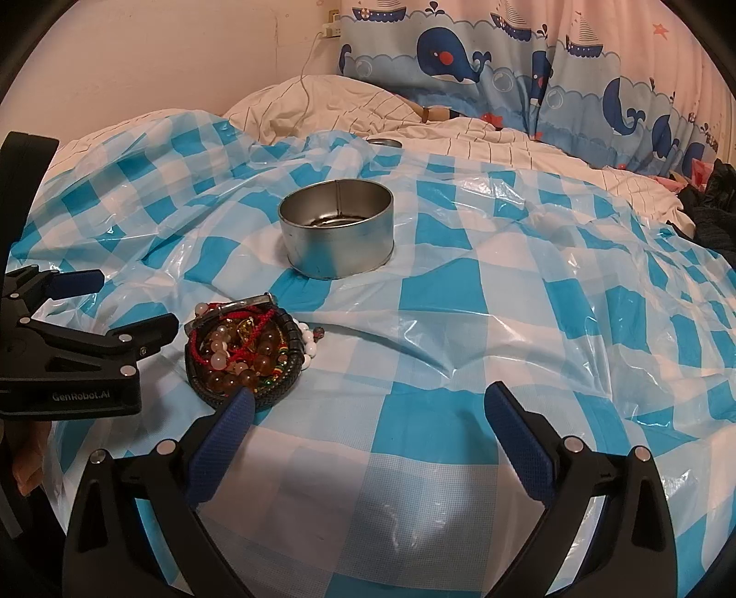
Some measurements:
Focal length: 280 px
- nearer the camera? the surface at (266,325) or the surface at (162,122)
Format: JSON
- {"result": "surface at (266,325)"}
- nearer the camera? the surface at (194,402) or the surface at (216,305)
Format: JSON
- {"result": "surface at (194,402)"}
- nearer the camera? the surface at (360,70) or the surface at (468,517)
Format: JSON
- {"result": "surface at (468,517)"}
